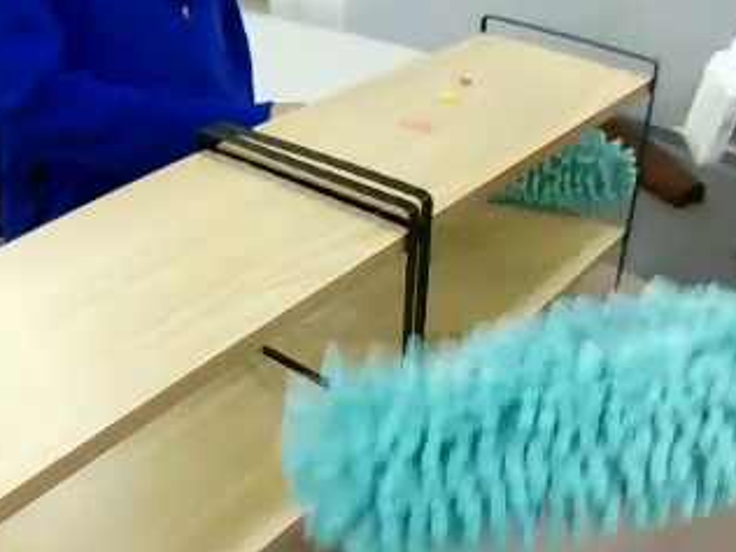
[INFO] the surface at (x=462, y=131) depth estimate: 684 millimeters.
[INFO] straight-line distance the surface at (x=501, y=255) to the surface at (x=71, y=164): 446 millimeters.
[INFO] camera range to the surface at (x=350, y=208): 570 millimeters.
